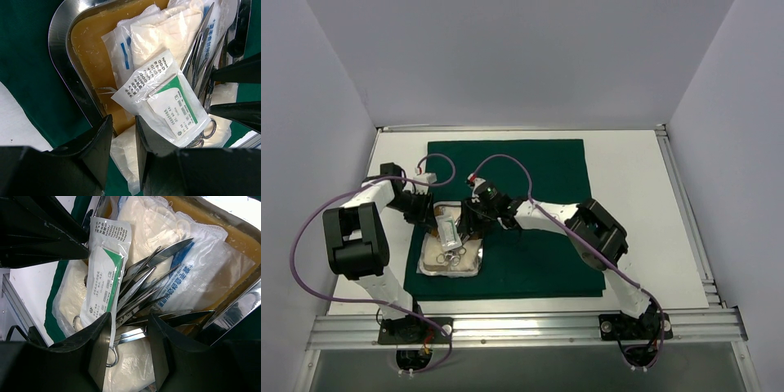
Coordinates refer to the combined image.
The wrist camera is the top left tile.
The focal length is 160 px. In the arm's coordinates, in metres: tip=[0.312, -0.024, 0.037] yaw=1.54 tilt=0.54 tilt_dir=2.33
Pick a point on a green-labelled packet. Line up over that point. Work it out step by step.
Green-labelled packet: pixel (171, 102)
Spot straight below the gripper: (118, 109)
Offset right in the picture ≈ 0.044 m
Offset up in the picture ≈ 0.012 m
Picture right, in the arm's axes = (cos(yaw), sin(yaw)) = (cos(1.54), sin(1.54)) = (0.031, 1.000)
Picture up, in the arm's axes = (-sin(yaw), cos(yaw)) = (-1.000, 0.031)
Move = offset right × picture right + offset up × picture up = 0.044 × (0.031, 1.000) + 0.012 × (-1.000, 0.031) = (-0.011, 0.044) m
Target = tip + move = (0.312, -0.024) + (-0.011, 0.044) = (0.301, 0.020) m
Distance to move = √((-0.011)² + 0.044²) = 0.045 m
Lined up before moving (within 0.02 m)? 0.045 ≥ 0.02, so no
